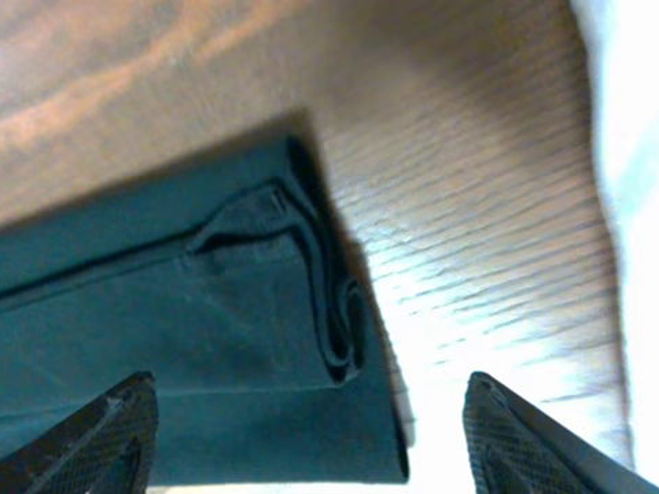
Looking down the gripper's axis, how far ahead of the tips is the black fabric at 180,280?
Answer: 8.8cm from the fingertips.
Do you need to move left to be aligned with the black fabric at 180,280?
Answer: yes
